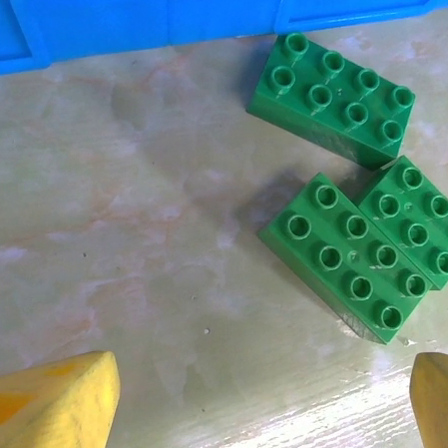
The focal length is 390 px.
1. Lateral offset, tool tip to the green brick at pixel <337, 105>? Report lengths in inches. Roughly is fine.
For the green brick at pixel <337, 105>: 1 in to the right.
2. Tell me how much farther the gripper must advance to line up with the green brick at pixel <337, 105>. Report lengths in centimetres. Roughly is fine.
Still 9 cm.
